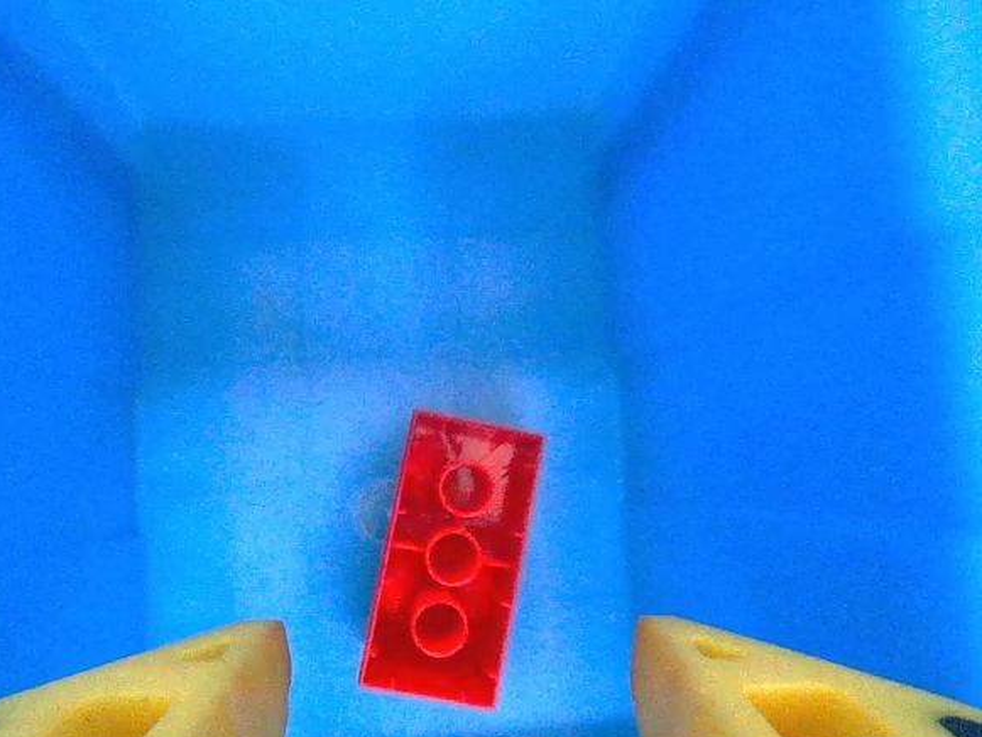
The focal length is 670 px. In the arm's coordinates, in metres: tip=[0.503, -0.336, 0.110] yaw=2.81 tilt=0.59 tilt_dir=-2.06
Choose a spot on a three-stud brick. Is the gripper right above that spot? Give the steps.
Three-stud brick: at (453, 558)
Going straight down, the gripper lands at: (432, 597)
Offset right in the picture ~ 0.005 m
Offset up in the picture ~ 0.008 m
Picture right, in the arm's axes = (cos(yaw), sin(yaw)) = (cos(2.81), sin(2.81)) = (-0.946, 0.326)
Picture up, in the arm's axes = (-sin(yaw), cos(yaw)) = (-0.326, -0.946)
Move = offset right * picture right + offset up * picture up = 0.005 * (-0.946, 0.326) + 0.008 * (-0.326, -0.946) = (-0.007, -0.006) m
Target = tip + move = (0.503, -0.336) + (-0.007, -0.006) = (0.496, -0.342) m
Distance to move = sqrt((-0.007)**2 + (-0.006)**2) = 0.009 m
Lined up (within 0.02 m)? 0.009 < 0.02, so yes
